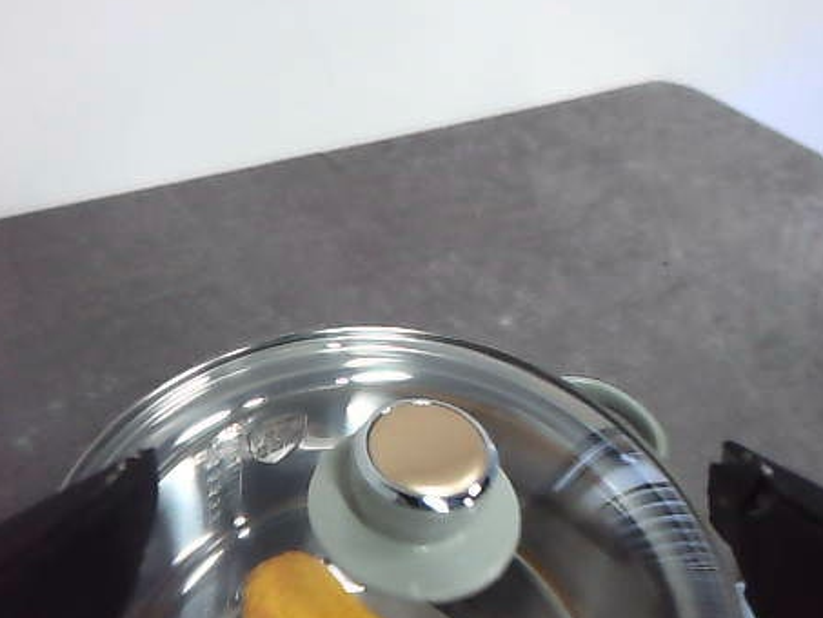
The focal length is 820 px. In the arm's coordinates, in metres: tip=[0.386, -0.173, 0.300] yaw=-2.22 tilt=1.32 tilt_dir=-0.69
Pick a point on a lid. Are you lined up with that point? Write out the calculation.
Lid: at (444, 469)
Spot straight below the gripper: below the image
Gap right in the image ~ 0.014 m
Gap up in the image ~ 0.091 m
Image right, in the arm's axes = (cos(yaw), sin(yaw)) = (cos(-2.22), sin(-2.22)) = (-0.605, -0.797)
Image up, in the arm's axes = (-sin(yaw), cos(yaw)) = (0.797, -0.605)
Move = gap right * image right + gap up * image up = 0.014 * (-0.605, -0.797) + 0.091 * (0.797, -0.605) = (0.064, -0.066) m
New position = tip + move = (0.386, -0.173) + (0.064, -0.066) = (0.450, -0.239) m
Length of the move = sqrt(0.064**2 + (-0.066)**2) = 0.092 m
Lined up (within 0.02 m)? 0.092 >= 0.02, so no
